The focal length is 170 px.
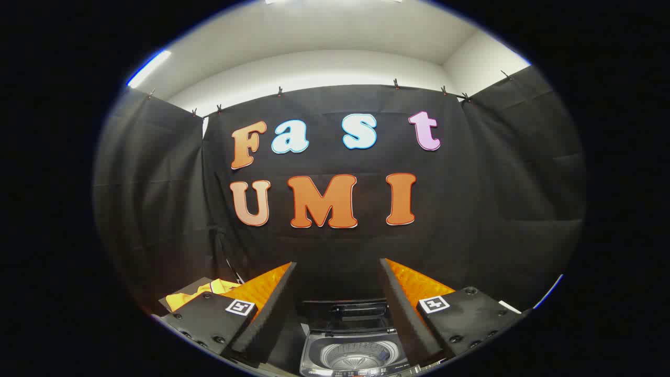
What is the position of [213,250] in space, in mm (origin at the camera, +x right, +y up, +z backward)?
(-901, -480, -877)

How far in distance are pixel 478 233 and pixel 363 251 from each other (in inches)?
31.83

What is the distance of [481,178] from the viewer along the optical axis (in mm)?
837

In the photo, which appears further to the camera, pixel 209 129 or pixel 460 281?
pixel 209 129

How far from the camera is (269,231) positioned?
92.1 centimetres

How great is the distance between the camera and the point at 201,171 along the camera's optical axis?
34.48 inches

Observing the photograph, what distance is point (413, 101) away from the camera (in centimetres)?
89.2

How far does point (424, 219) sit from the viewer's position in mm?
865

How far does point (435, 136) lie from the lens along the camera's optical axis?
875 millimetres

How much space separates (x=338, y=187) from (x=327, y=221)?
0.218 m

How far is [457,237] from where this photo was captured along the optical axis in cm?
83.3

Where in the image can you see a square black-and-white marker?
[240,307]

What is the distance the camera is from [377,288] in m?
0.883

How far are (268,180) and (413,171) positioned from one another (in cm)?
82.7

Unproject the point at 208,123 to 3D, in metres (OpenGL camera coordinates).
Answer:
(-1.074, 0.643, -0.931)

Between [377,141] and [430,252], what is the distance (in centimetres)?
81.6
